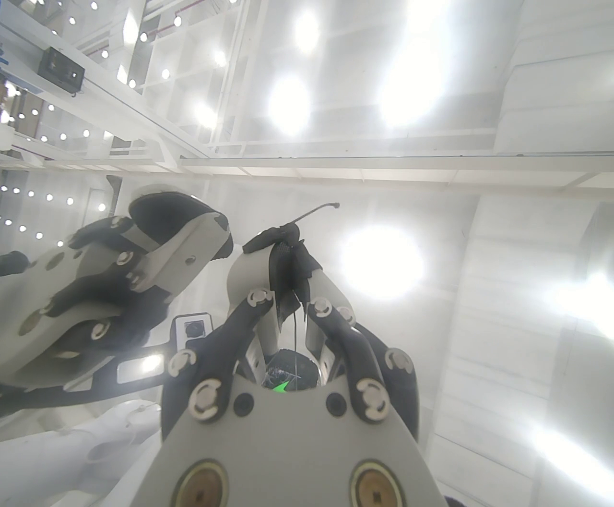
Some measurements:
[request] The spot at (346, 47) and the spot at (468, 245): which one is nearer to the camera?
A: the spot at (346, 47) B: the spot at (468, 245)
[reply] B
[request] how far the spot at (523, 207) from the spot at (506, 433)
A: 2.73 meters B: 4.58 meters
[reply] A
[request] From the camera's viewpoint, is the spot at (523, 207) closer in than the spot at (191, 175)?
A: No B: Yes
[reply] B
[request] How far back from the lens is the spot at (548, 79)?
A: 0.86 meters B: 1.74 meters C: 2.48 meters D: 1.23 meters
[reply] C
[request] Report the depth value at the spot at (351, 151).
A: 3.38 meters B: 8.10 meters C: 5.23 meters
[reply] A
